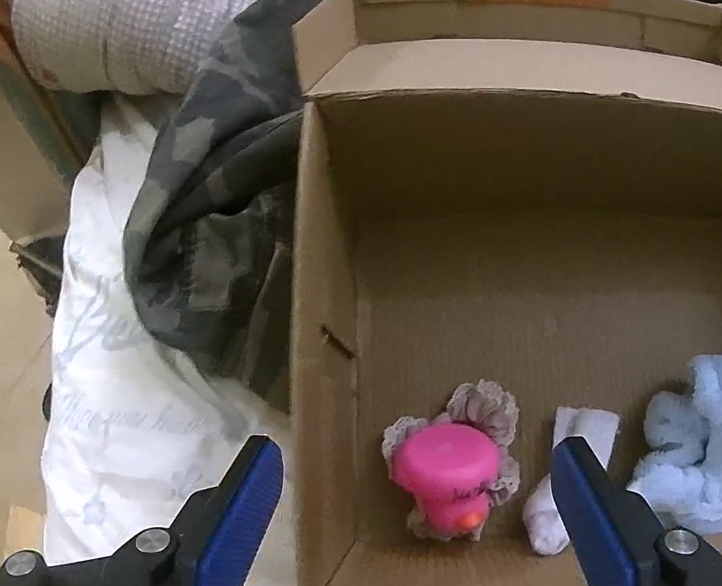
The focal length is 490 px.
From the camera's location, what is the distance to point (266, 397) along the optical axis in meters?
0.250

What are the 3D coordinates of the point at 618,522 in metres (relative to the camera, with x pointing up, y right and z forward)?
(-0.042, 0.046, 0.073)

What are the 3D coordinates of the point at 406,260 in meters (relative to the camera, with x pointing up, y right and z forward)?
(0.017, 0.024, 0.263)

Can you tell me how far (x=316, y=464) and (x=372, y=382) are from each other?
0.303 ft

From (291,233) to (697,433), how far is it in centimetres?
23.1

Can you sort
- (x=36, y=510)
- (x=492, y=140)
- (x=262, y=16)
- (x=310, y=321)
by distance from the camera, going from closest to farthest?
(x=310, y=321), (x=492, y=140), (x=262, y=16), (x=36, y=510)

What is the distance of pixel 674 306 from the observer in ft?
0.766

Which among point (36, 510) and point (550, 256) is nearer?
point (550, 256)

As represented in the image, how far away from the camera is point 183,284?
0.861 feet

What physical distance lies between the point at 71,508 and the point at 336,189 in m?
0.242

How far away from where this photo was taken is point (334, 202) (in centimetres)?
21.3

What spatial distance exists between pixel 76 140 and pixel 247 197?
0.970 ft

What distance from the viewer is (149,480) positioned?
0.240m

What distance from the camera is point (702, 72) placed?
223mm

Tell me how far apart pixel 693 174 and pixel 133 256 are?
0.962 ft

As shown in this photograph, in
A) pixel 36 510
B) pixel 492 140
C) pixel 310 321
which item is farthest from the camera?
pixel 36 510

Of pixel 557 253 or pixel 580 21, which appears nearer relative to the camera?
pixel 557 253

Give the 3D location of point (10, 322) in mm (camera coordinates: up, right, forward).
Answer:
(-58, -827, 932)

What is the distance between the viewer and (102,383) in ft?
0.922

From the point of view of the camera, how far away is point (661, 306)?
235mm

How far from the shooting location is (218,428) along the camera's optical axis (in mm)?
255

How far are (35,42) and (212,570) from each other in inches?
17.51

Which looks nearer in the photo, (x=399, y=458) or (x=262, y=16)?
(x=399, y=458)
